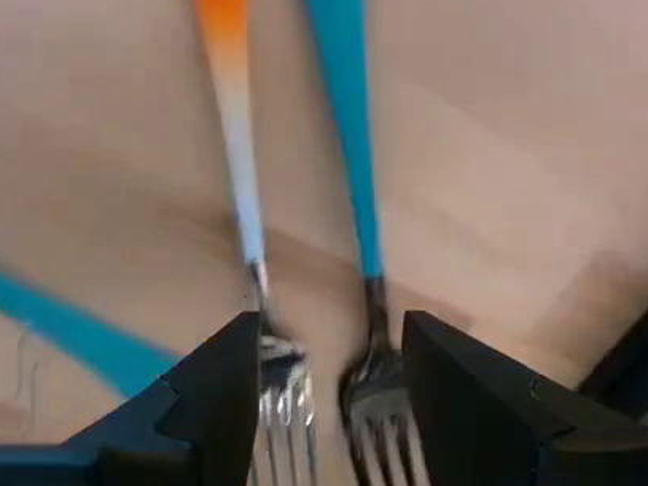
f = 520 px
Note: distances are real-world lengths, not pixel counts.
Report the point-to-point distance between pixel (403, 155) and pixel (409, 182). Use a full sentence. Pixel (403, 155) and pixel (409, 182) are 7 mm apart.
Report the point-to-point distance between pixel (96, 142) and pixel (545, 70). Use a full sentence. Pixel (96, 142) and pixel (545, 70) are 100 mm apart.
Report the point-to-point distance between pixel (421, 424) and pixel (394, 338). Use a full sentence. Pixel (421, 424) and pixel (394, 338) are 46 mm apart.
Say the depth of pixel (403, 155). Use a full sentence. From the look of it, pixel (403, 155) is 121 mm from the camera.
